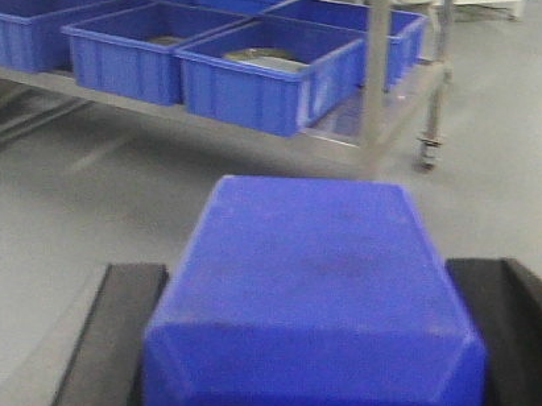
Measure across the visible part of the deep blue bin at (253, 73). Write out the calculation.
True size ≈ 51.3 cm
Edge pixels: (182, 64), (356, 87)
Apparent size = √((356 − 182)² + (87 − 64)²) = 176 px
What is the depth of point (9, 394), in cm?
8.0
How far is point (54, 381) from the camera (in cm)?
8.2
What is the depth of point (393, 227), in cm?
10.9
